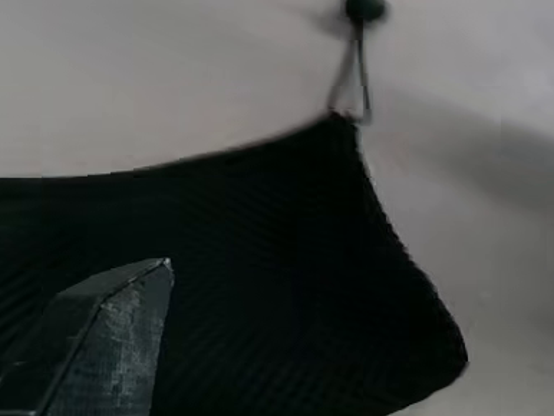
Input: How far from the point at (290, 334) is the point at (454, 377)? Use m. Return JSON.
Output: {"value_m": 0.049}
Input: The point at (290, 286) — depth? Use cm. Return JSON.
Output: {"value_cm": 16.8}
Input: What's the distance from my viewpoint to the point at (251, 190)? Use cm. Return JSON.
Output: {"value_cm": 18.5}
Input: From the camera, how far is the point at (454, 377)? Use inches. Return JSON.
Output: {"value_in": 6.1}
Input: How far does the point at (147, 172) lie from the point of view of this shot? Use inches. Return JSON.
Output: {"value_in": 7.2}
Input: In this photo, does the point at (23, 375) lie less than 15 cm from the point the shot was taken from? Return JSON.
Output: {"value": true}
